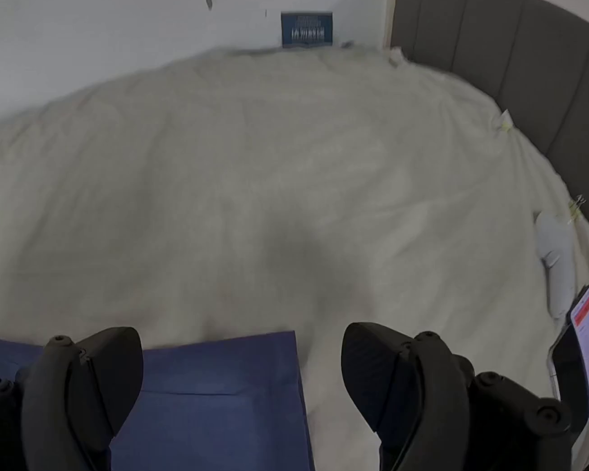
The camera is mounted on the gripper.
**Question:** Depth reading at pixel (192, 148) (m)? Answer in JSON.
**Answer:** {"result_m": 0.295}

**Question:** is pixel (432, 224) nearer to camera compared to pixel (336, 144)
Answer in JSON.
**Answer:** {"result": true}

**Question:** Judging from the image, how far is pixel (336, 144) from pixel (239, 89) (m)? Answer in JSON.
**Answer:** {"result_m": 0.241}

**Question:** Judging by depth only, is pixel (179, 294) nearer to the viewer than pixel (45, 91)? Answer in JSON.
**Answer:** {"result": true}

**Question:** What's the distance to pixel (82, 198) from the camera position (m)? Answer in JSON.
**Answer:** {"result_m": 0.240}

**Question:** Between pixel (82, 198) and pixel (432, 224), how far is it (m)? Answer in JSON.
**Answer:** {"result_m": 0.398}

